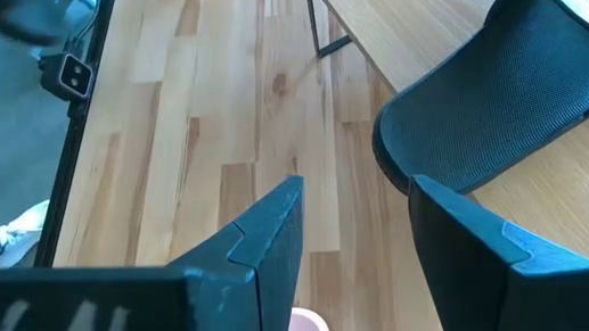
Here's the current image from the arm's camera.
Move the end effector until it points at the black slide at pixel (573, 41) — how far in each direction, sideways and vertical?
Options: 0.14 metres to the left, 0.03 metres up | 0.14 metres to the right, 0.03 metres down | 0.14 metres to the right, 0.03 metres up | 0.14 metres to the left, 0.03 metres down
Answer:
0.14 metres to the right, 0.03 metres up
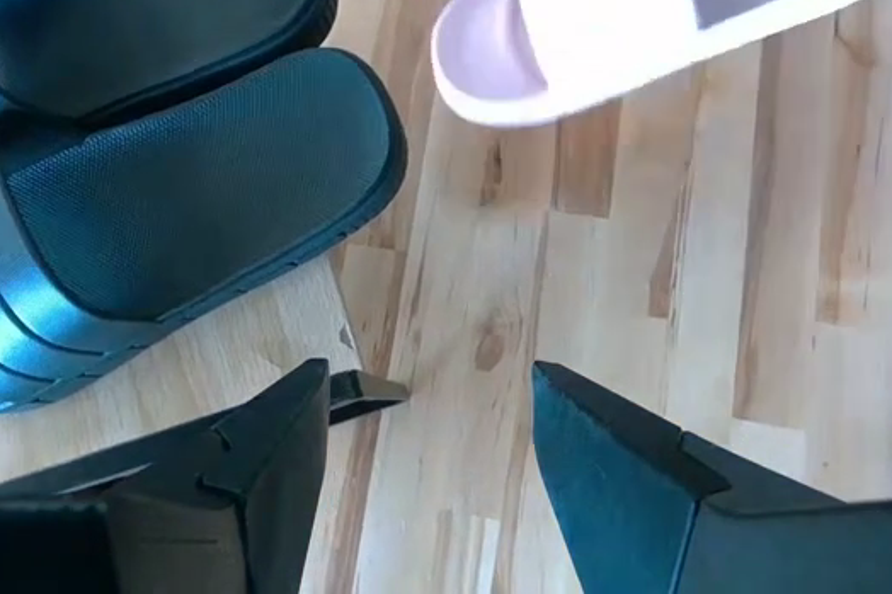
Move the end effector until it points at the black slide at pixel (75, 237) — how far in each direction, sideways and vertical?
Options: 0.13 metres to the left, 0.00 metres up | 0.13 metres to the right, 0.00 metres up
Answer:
0.13 metres to the left, 0.00 metres up
